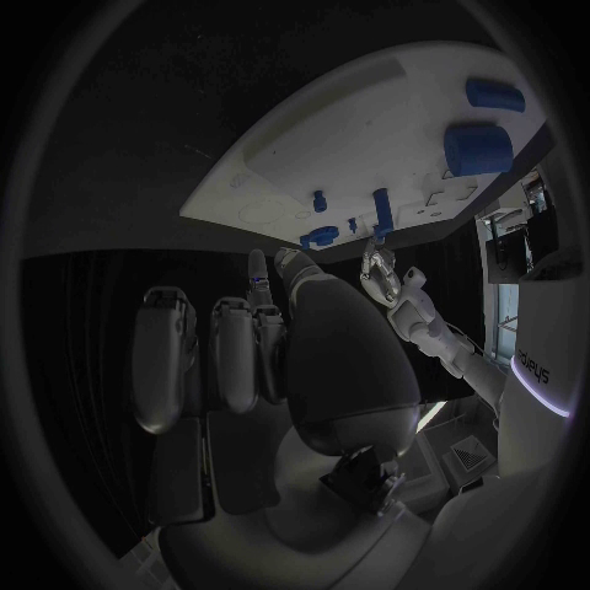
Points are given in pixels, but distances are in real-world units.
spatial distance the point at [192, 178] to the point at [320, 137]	114 mm
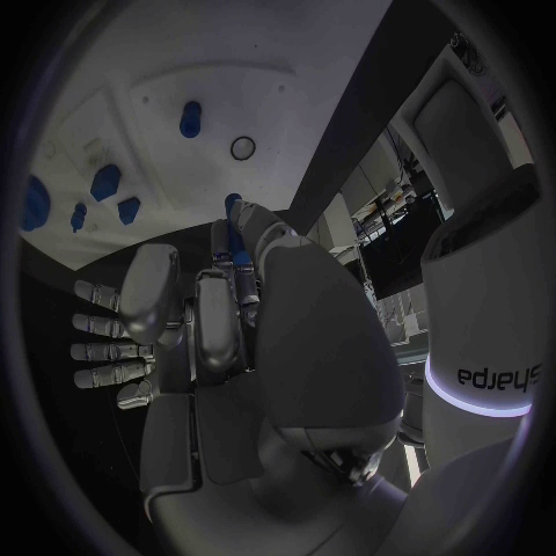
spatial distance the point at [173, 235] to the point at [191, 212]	53 mm
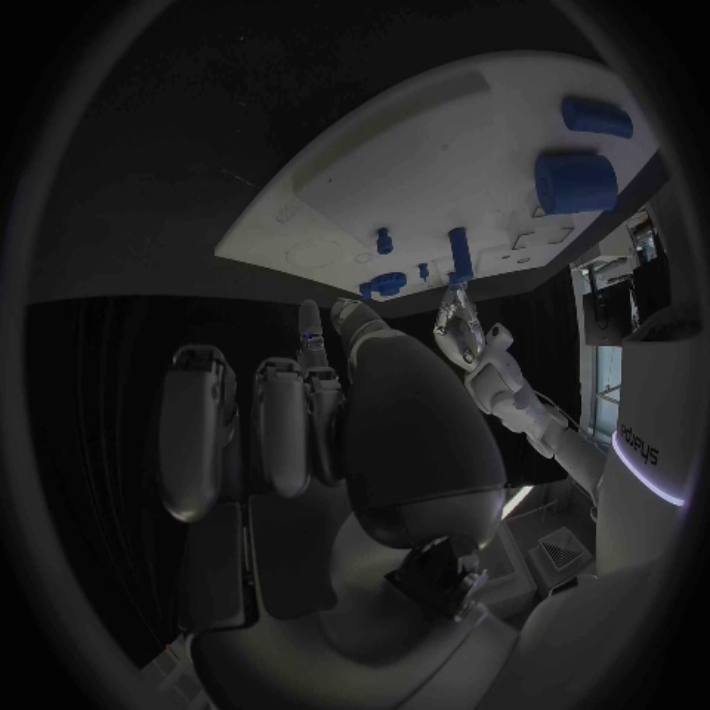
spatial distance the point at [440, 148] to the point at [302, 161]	75 mm
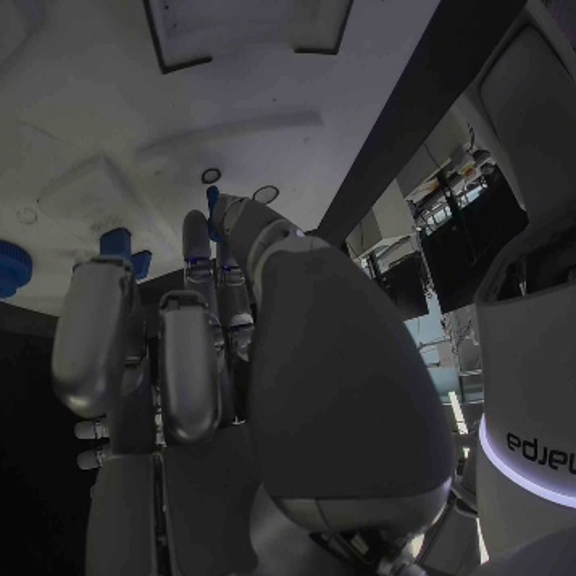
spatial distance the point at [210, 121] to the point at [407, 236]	1586 mm
